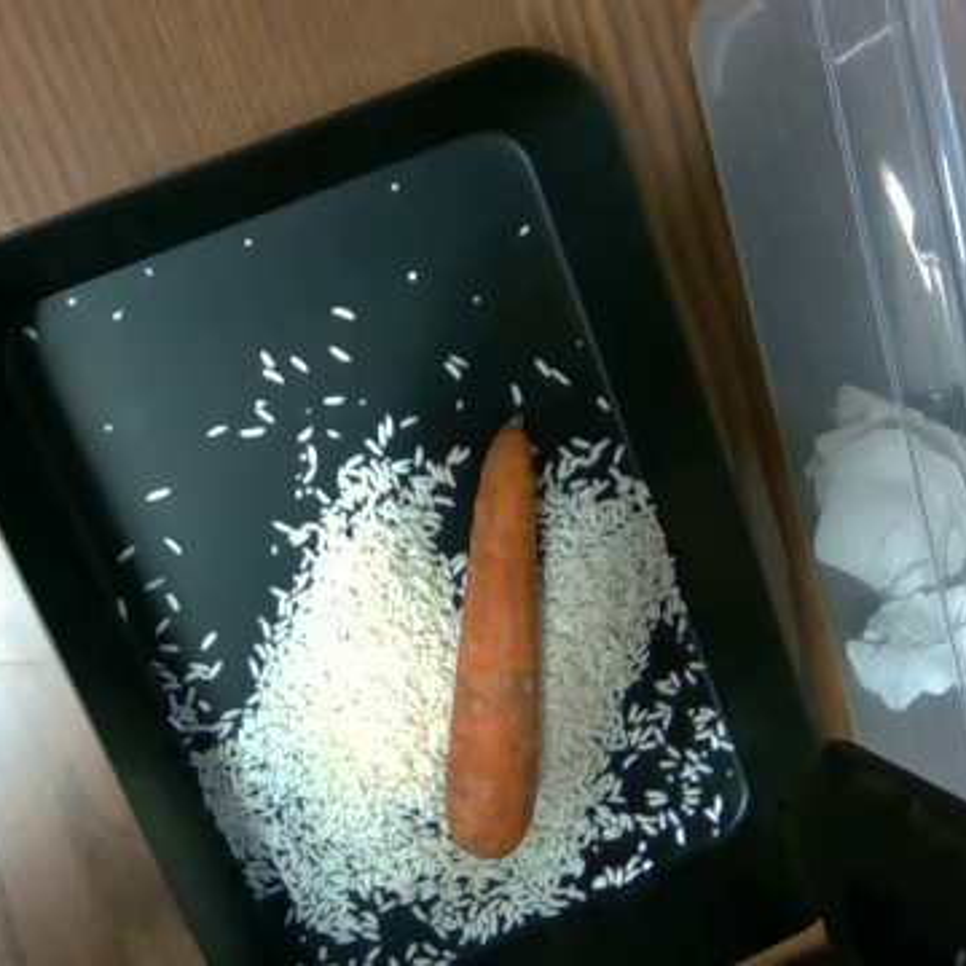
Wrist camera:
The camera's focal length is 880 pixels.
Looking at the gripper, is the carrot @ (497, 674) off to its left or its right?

right

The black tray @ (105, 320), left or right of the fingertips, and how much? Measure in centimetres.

left by 7.8 centimetres

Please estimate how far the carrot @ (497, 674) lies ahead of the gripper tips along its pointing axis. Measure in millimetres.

134 millimetres

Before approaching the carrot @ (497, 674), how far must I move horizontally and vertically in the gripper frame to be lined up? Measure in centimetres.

right by 3.6 centimetres, down by 9.0 centimetres

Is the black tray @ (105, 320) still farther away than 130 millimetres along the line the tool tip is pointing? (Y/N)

Y

